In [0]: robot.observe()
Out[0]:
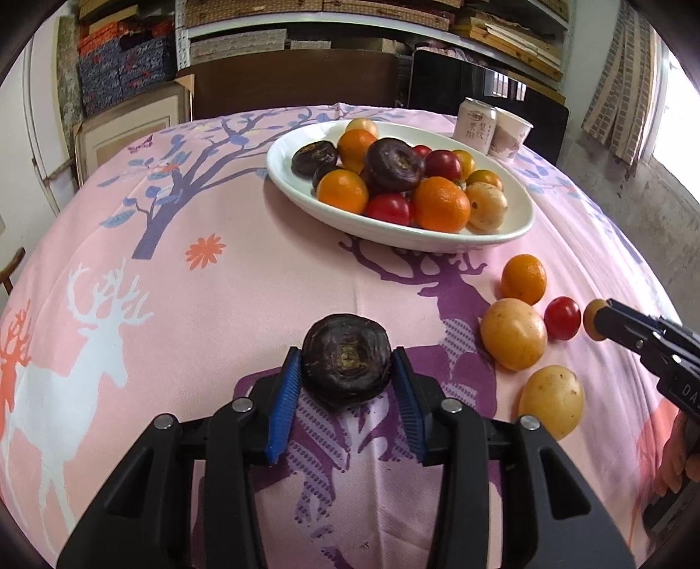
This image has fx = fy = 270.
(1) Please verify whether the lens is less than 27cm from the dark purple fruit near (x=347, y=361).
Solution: Yes
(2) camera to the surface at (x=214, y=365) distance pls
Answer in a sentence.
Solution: The estimated depth of the surface at (x=214, y=365) from the camera is 12.4cm.
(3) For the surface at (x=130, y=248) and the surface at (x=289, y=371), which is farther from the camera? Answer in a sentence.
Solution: Checking the surface at (x=130, y=248) against the surface at (x=289, y=371), the farther from the camera turns out to be the surface at (x=130, y=248).
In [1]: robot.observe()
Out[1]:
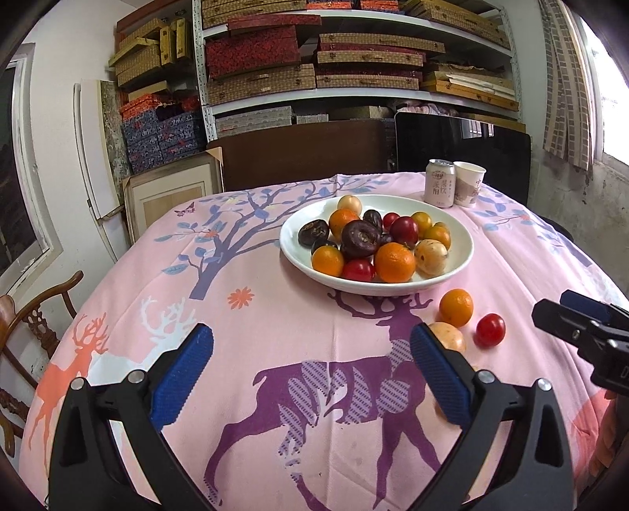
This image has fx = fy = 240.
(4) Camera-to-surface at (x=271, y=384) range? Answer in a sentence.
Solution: From the lens, the surface at (x=271, y=384) is about 17.5cm away.
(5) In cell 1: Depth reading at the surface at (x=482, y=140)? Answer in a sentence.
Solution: In camera coordinates, the surface at (x=482, y=140) has a depth of 93.8cm.
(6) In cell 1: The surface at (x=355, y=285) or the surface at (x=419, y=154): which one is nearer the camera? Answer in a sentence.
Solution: Of the two, the surface at (x=355, y=285) and the surface at (x=419, y=154), the one nearest the camera is the surface at (x=355, y=285).
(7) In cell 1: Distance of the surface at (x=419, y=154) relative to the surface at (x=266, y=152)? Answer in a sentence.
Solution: From the surface at (x=266, y=152) to the surface at (x=419, y=154) it is 74.7cm.
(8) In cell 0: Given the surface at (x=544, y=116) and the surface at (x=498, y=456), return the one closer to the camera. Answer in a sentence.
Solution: Comparing how far the surface at (x=544, y=116) and the surface at (x=498, y=456) are from the camera, the nearer is the surface at (x=498, y=456).
